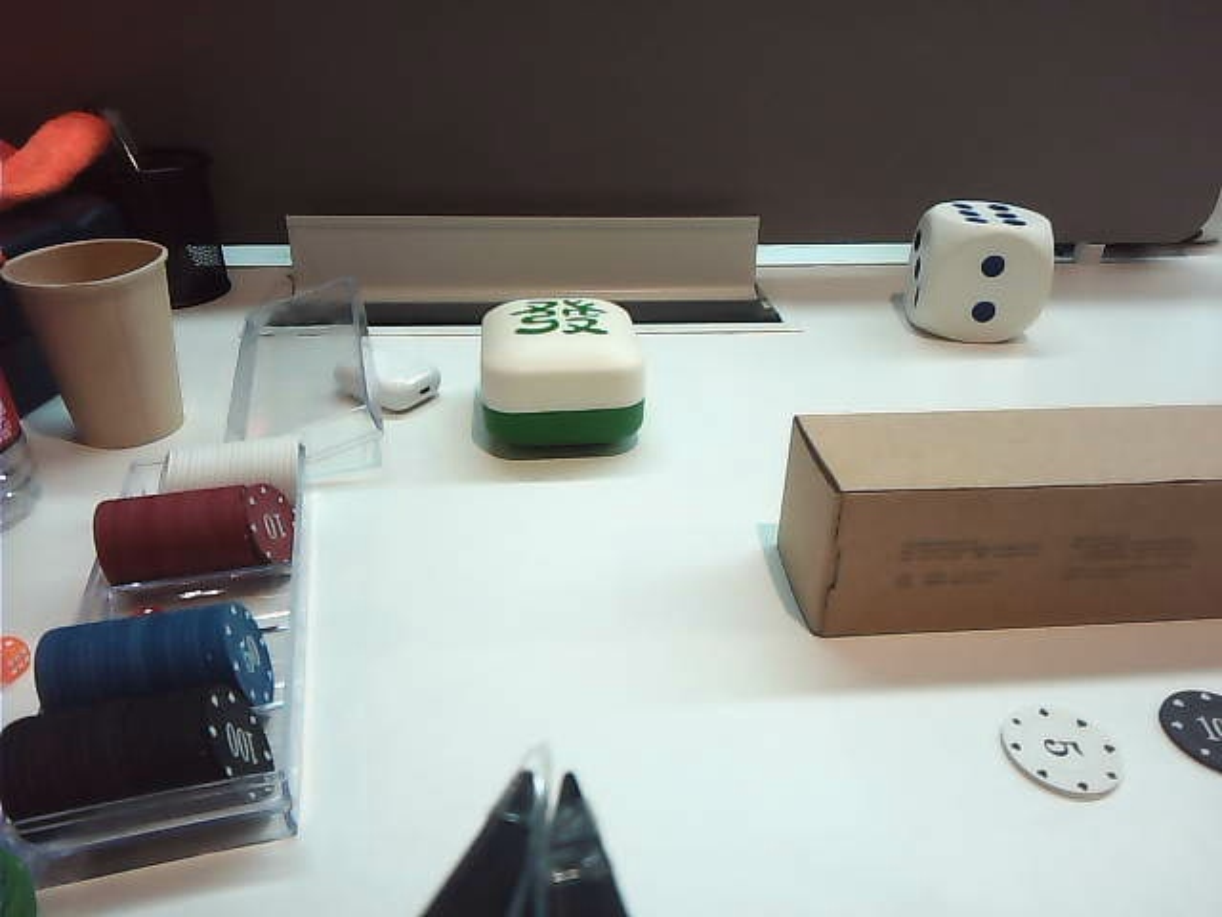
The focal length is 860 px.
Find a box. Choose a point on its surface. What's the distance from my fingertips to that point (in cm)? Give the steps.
Where the fingertips would meet: at (542, 808), depth ≈ 9.5 cm
Box: at (1012, 514), depth ≈ 32.6 cm
Ahead = object depth - fingertip depth = 32.6 - 9.5 = 23.1 cm
Right of the fingertips ≈ 15.4 cm
Down from the fingertips ≈ -1.8 cm
Total distance = √(ahead² + right² + down²) = √(23.1² + 15.4² + (-1.8)²) = 27.8 cm
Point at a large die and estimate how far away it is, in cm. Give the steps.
Pixel: (980, 268)
Edges: (965, 343), (995, 203)
Size in the image = √((995 - 965)² + (343 - 203)²) = 143 px
Real size ≈ 10.2 cm
Distance = focal length · real size / size in the image = 860 · 10.2 / 143 = 61.3 cm
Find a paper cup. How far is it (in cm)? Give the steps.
Pixel: (100, 339)
Edges: (81, 240), (103, 448)
Size in the image = √((103 - 81)² + (448 - 240)²) = 209 px
Real size ≈ 10.8 cm
Distance = focal length · real size / size in the image = 860 · 10.8 / 209 = 44.4 cm
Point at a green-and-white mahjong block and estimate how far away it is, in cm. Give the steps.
Pixel: (562, 369)
Edges: (480, 375), (644, 375)
Size in the image = 644 - 480 = 164 px
Real size ≈ 8.4 cm
Distance = focal length · real size / size in the image = 860 · 8.4 / 164 = 44.0 cm
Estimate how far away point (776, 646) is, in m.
0.338
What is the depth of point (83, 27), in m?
0.597
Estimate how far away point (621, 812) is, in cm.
27.1
